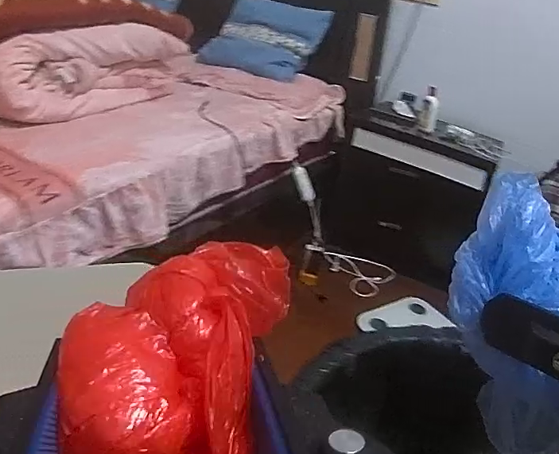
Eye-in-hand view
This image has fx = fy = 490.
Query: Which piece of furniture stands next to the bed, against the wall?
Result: A dark nightstand with a light-coloured band stands next to the bed.
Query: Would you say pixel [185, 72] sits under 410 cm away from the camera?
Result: yes
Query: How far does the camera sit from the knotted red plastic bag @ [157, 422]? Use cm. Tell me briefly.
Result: 9.0 cm, roughly.
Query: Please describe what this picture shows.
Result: The picture shows a bedroom with a pink-covered bed, a dark nightstand and a cable on the floor, with a red plastic bag and a blue plastic bag in the foreground.
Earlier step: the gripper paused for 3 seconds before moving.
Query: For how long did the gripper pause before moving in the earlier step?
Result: The gripper paused for 3 seconds.
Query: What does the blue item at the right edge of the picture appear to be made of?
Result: It appears to be made of thin, translucent plastic.
